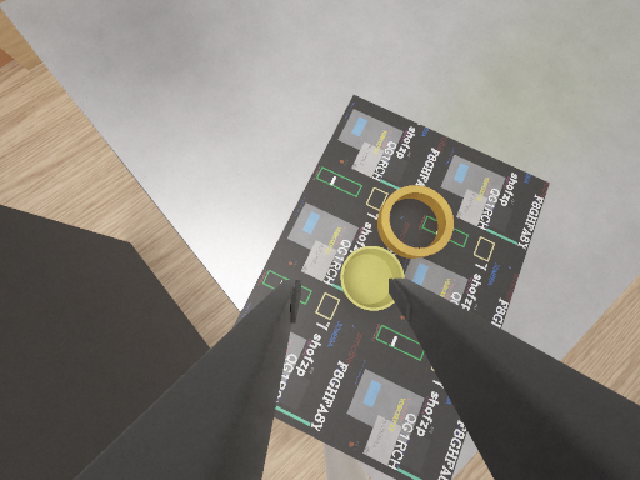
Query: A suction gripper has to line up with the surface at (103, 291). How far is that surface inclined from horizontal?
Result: 90 degrees
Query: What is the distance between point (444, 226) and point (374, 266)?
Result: 10.7 centimetres
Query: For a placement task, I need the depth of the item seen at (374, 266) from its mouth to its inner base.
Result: 2.8 centimetres
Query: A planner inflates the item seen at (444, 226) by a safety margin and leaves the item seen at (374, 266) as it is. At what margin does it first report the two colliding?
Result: 1.2 centimetres
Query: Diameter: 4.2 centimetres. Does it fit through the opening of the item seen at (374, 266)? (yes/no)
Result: yes
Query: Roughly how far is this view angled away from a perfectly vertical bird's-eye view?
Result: 11 degrees
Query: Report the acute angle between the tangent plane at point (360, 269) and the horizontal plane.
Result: 0 degrees
